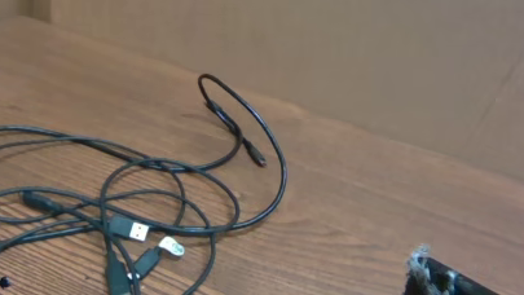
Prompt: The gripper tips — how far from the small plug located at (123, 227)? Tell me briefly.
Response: approx 25.0 cm

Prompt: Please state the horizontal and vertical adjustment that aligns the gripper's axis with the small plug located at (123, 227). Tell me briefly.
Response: Move the gripper 6.5 cm left and 14.6 cm down.

